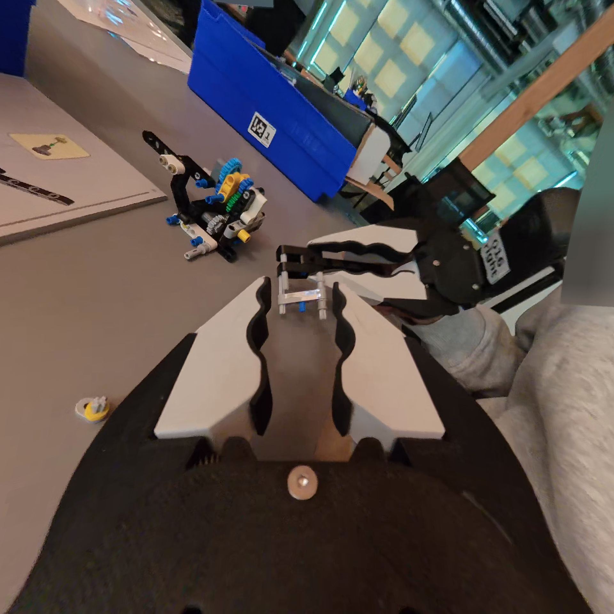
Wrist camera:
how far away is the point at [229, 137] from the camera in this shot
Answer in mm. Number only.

386

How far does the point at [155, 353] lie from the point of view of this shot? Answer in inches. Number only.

5.5

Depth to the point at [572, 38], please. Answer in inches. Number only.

104.1

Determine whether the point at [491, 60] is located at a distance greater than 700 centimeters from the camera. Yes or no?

no

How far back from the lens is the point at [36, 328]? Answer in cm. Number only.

11.4

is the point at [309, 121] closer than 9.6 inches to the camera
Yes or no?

no

